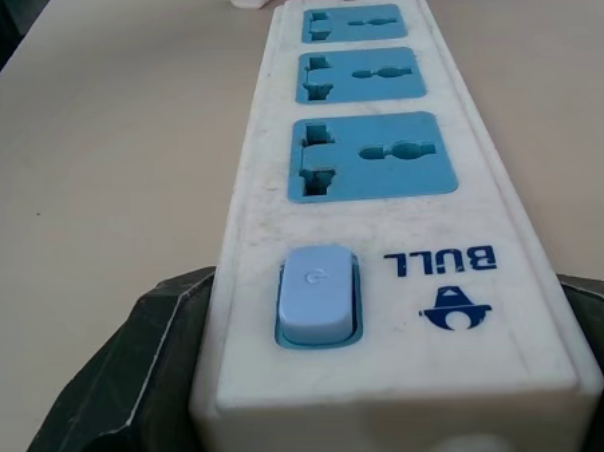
Estimate the camera's range to the spot at (520,399). I need it in cm. Just the number.

6.5

Less than 15 cm between the lens and the spot at (324,270)?

Yes

depth of the spot at (367,12)
I need it in cm. Just the number.

18.3

Looking at this photo, what's the depth of the spot at (556,448)? I need it in cm. Just the number.

7.0

Measure how far the spot at (409,28) and the spot at (367,12) are from each other. I need it in cm. Just the number.

2.2

please estimate depth for the spot at (409,28)
I need it in cm. Just the number.

16.8

